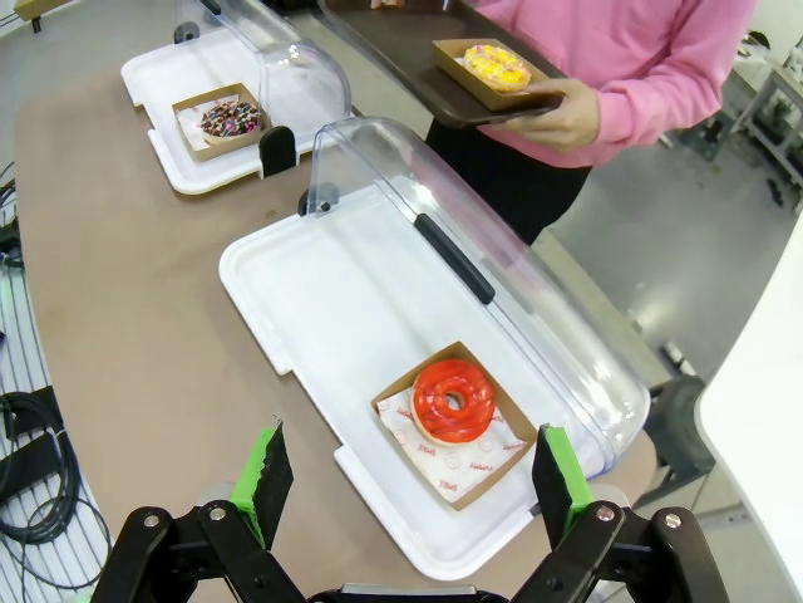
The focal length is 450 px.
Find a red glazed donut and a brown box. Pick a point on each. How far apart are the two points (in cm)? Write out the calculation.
Red glazed donut: pixel (458, 380), depth ≈ 47.9 cm
Brown box: pixel (520, 423), depth ≈ 48.4 cm
Offset across the image ≈ 8.8 cm
Depth offset = 48.4 - 47.9 = 0.5 cm
Total distance = √(offset across the image² + depth offset²) = √(8.8² + 0.5²) = 8.8 cm
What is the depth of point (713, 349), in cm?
188.7
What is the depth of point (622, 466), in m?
0.509
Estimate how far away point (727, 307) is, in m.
2.058
